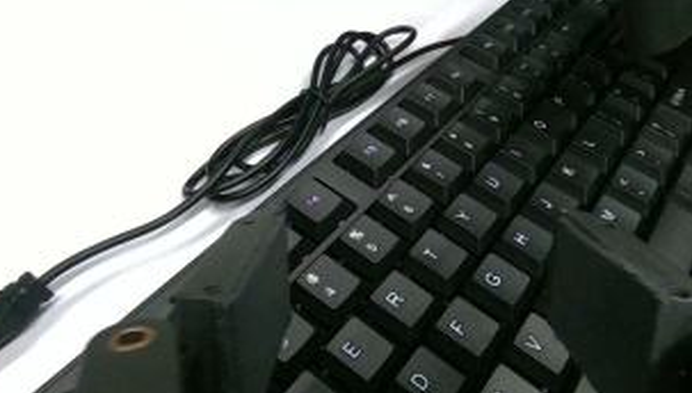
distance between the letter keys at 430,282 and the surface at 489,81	10.2 centimetres
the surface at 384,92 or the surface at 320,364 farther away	the surface at 384,92
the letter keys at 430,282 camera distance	14.4 centimetres
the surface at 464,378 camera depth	12.5 centimetres
